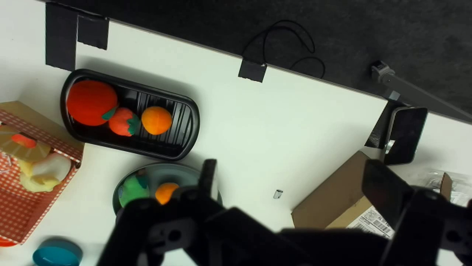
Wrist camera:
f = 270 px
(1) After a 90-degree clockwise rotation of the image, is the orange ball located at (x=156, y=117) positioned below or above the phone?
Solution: above
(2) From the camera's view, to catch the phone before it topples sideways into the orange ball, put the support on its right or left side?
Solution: left
